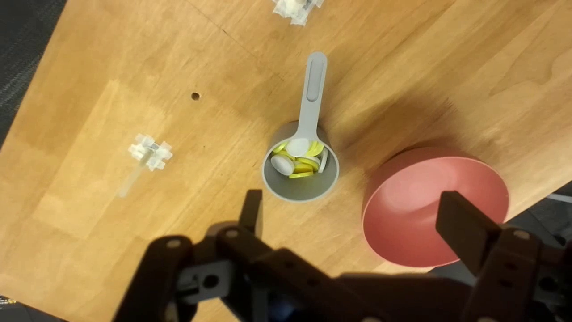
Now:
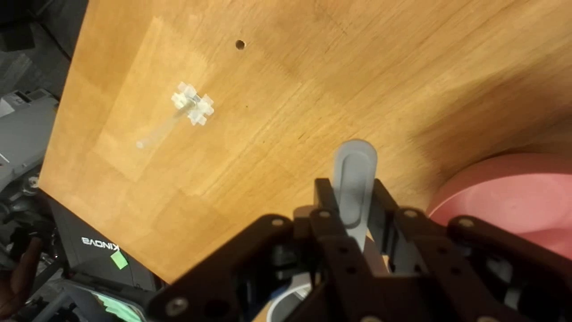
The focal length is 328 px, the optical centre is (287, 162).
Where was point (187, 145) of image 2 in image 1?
[144, 190]
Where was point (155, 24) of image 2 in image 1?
[111, 86]
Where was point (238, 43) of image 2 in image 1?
[194, 95]
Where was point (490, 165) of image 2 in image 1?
[398, 160]
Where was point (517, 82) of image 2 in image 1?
[402, 102]
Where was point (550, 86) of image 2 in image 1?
[421, 102]
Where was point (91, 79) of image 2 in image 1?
[34, 144]
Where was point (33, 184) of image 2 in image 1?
out of view
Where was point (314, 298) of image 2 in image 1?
on the gripper
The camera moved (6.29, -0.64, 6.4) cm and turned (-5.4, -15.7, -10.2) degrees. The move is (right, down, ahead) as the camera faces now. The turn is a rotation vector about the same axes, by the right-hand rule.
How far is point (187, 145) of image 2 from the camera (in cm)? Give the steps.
In image 1: (144, 190)
Lens distortion: small
Without the rotation = (144, 190) rotated by (5.4, 15.7, 10.2) degrees = (242, 142)
Parallax in x = 242 - 187 = 55 px
Pixels from centre = 242 - 287 = -45 px
Depth = (focal length * move right - pixels from centre * move ahead) / parallax = (328 * 6.29 - (-45) * 6.4) / 55 = (2063.12 - (-288)) / 55 = 2351.12 / 55 = 42.7 cm
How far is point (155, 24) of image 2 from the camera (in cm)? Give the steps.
In image 1: (111, 86)
Lens distortion: small
Without the rotation = (111, 86) rotated by (5.4, 15.7, 10.2) degrees = (228, 41)
Parallax in x = 228 - 155 = 73 px
Pixels from centre = 228 - 287 = -59 px
Depth = (focal length * move right - pixels from centre * move ahead) / parallax = (328 * 6.29 - (-59) * 6.4) / 73 = (2063.12 - (-377.6)) / 73 = 2440.72 / 73 = 33.4 cm
